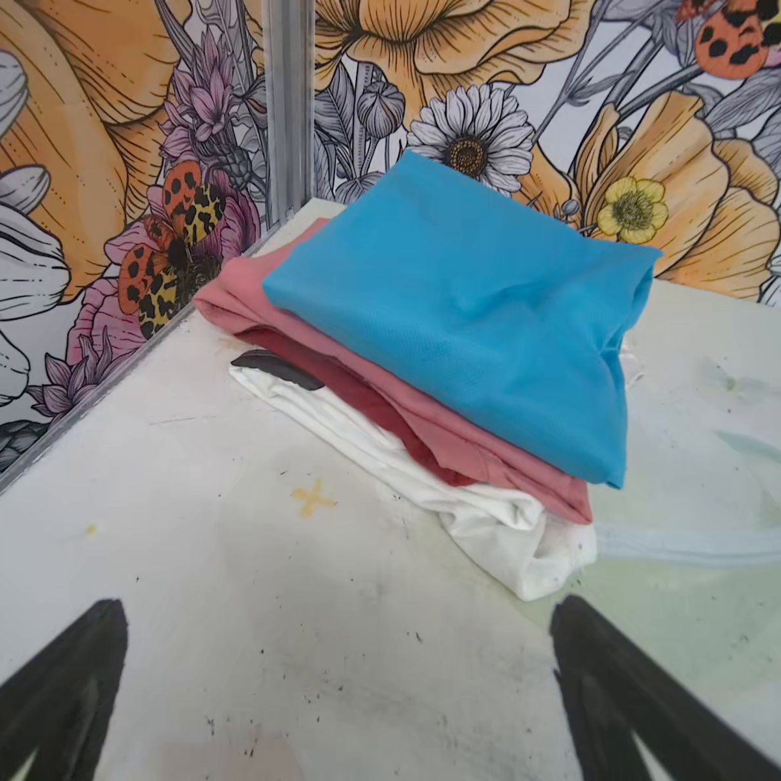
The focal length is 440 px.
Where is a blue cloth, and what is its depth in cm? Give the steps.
Location: (445, 280)
Endpoints: (308, 241), (619, 365)
Size in the image = √((619 - 308)² + (365 - 241)²) = 335 px
True size ≈ 18.3 cm
Depth = focal length × true size / size in the image = 440 × 18.3 / 335 = 24.0 cm
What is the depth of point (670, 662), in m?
0.190
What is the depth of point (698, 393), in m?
0.312
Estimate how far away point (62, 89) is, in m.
0.247
